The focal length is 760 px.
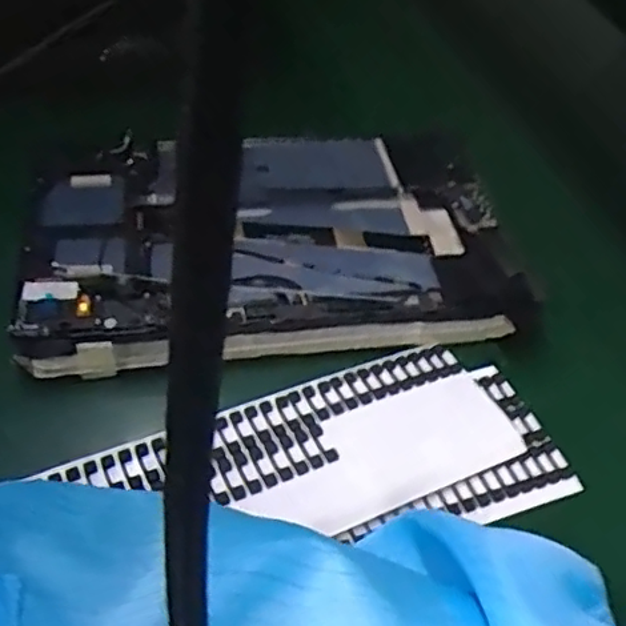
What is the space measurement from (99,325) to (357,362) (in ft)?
0.390

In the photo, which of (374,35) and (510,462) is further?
(374,35)

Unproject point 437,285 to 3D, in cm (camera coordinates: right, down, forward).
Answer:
(6.1, -1.3, 37.0)

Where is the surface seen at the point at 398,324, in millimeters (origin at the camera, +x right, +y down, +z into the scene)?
(41, 5, 362)

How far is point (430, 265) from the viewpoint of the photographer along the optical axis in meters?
0.377

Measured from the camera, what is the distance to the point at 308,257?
0.380m

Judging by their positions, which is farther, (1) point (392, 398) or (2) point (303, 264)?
(2) point (303, 264)

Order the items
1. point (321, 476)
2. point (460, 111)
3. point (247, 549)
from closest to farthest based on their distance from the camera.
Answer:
point (247, 549), point (321, 476), point (460, 111)

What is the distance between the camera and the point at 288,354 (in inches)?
14.13

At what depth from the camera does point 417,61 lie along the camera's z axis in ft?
2.220

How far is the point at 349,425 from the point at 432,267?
0.095 metres

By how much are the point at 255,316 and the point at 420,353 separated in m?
0.082

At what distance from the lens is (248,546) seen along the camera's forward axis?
0.633ft

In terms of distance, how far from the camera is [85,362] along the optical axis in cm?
33.4

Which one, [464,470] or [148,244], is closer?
[464,470]

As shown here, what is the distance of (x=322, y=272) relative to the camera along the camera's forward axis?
0.372 metres

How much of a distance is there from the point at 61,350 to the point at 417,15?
0.426m

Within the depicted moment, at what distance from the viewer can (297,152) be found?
447 millimetres

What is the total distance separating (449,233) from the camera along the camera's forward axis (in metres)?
0.397

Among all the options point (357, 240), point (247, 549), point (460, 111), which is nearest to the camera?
point (247, 549)

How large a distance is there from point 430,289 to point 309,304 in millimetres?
60

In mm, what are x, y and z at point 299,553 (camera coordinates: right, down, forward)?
(-4, 64, 201)

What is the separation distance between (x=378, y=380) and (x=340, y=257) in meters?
0.068
